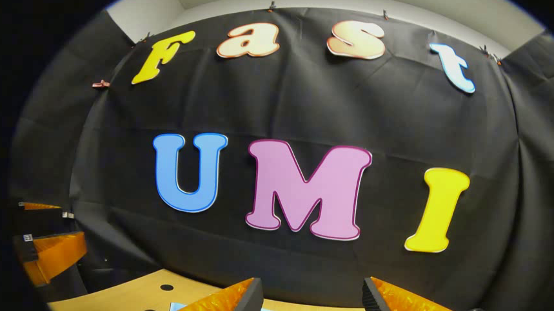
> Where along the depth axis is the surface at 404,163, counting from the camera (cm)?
48.9 cm
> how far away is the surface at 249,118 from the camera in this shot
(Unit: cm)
58.6 cm
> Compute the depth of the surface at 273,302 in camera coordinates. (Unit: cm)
53.1 cm
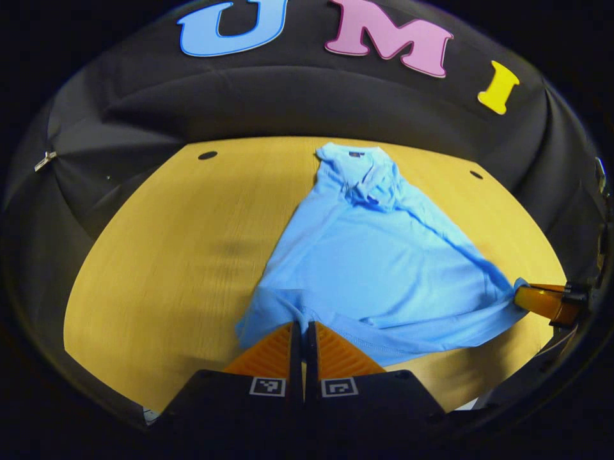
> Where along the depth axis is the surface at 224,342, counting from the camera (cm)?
16.9 cm
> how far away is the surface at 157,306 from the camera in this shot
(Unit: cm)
18.7 cm
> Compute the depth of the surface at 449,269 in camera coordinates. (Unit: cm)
22.5 cm
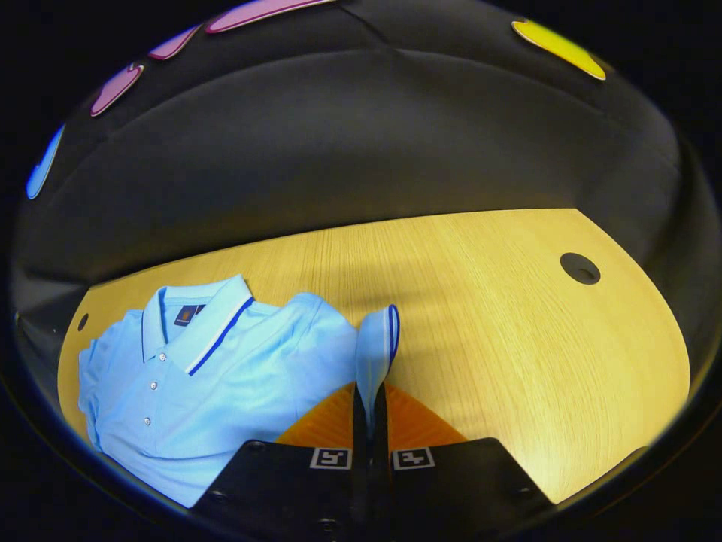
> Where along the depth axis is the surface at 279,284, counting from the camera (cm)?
24.1 cm
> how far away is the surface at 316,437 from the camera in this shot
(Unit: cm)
7.7 cm
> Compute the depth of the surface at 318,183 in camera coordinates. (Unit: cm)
23.7 cm
